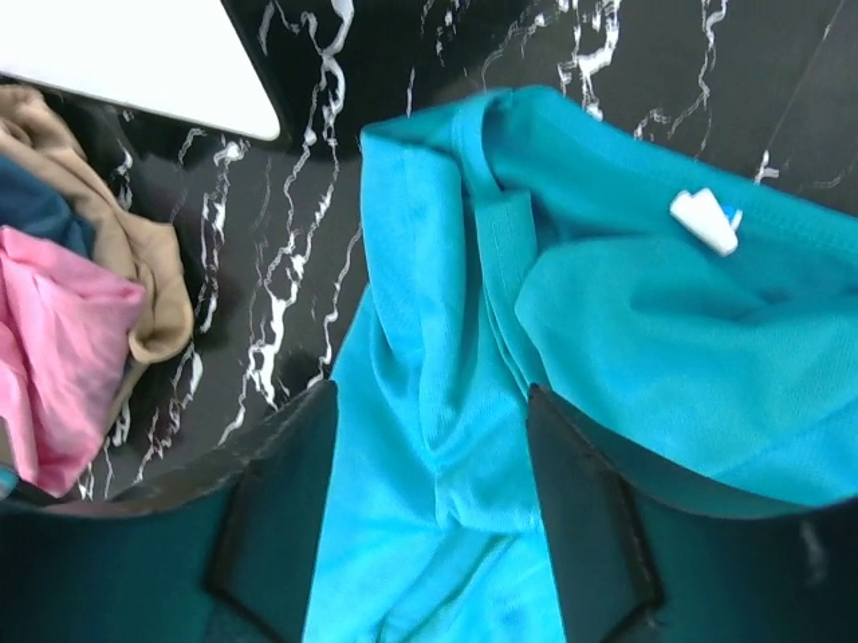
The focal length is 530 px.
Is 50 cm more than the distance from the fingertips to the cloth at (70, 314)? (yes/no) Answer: Yes
